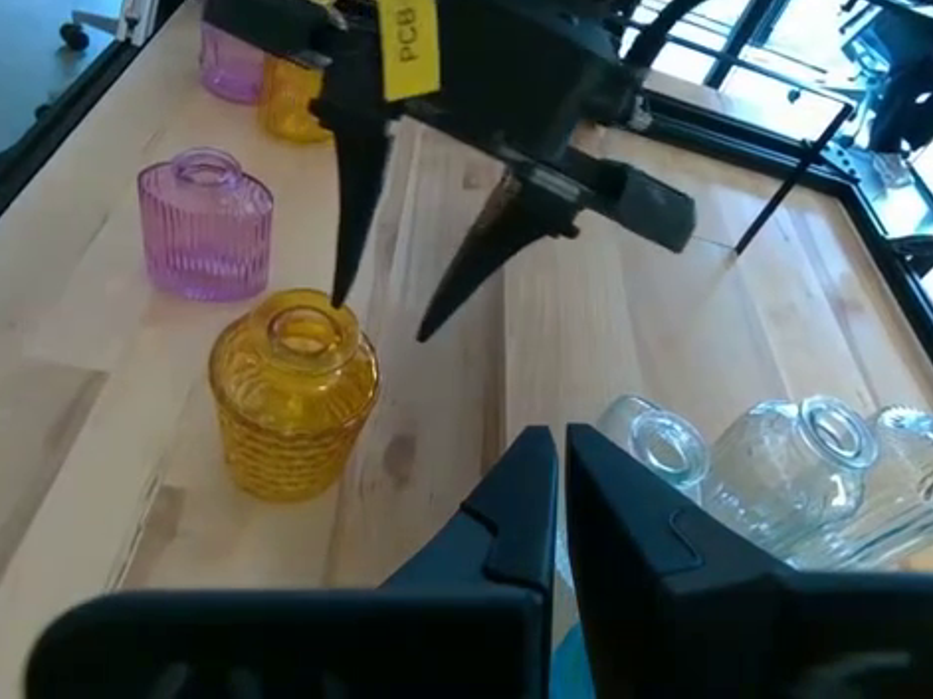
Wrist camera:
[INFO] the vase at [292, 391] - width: 68 mm
